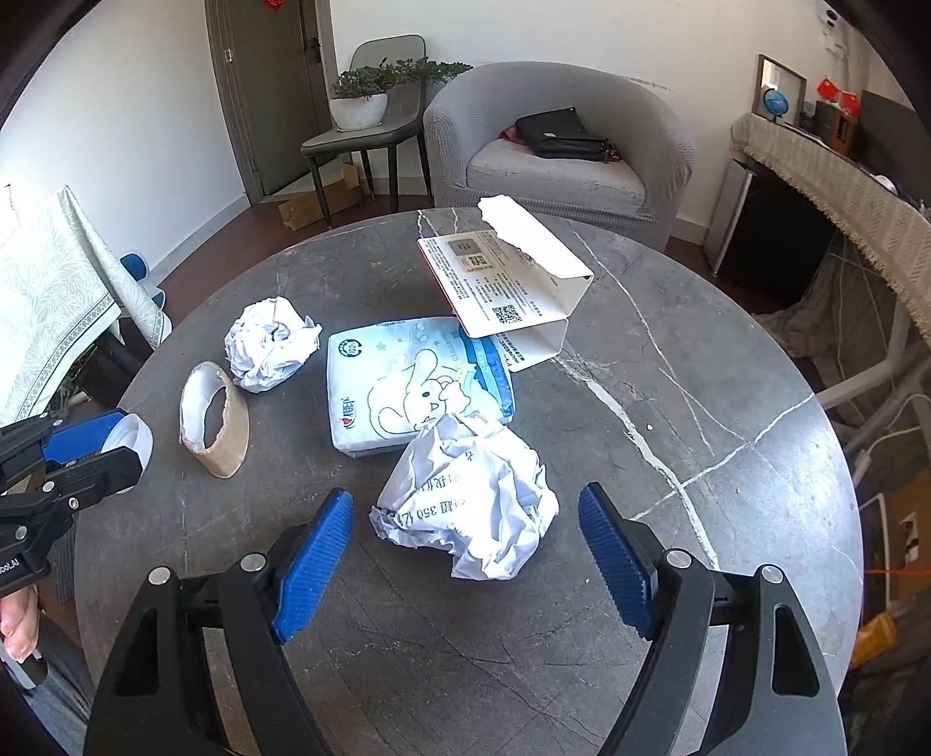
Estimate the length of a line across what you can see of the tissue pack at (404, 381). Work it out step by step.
True size ≈ 7.4 cm
Edge pixels: (328, 398), (503, 360)
Size in pixels = √((503 − 328)² + (398 − 360)²) = 179 px
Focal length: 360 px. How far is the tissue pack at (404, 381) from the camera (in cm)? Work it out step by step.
Depth = focal length × true size / size in pixels = 360 × 7.4 / 179 = 14.9 cm
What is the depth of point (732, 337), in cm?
18.4
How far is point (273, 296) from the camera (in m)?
0.22
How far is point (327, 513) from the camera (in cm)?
9.4
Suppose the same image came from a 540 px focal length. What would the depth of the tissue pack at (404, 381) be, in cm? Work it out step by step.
Depth = focal length × true size / size in pixels = 540 × 7.4 / 179 = 22.3 cm
